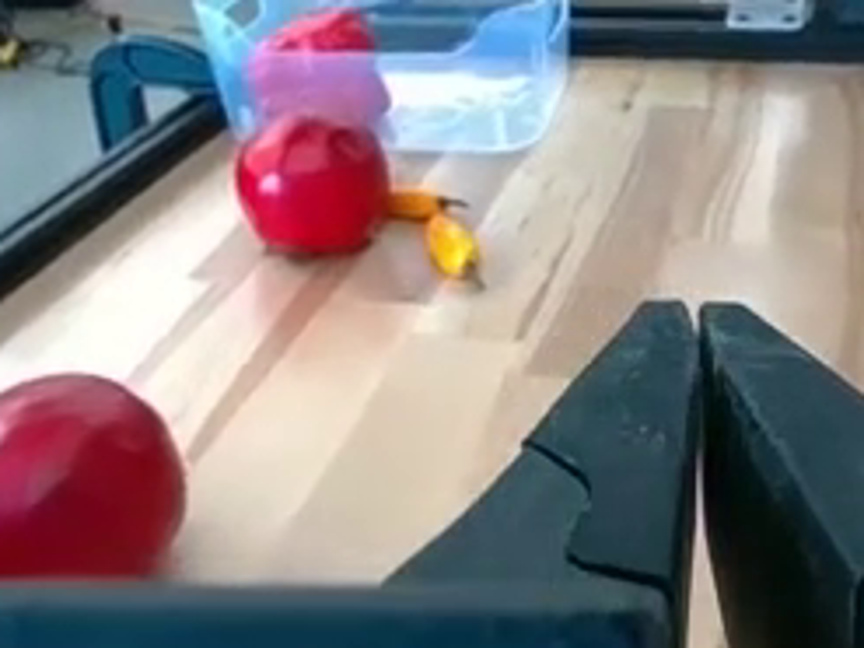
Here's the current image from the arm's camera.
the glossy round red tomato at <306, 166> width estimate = 2.5 in.
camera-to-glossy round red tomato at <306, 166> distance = 19.2 in.
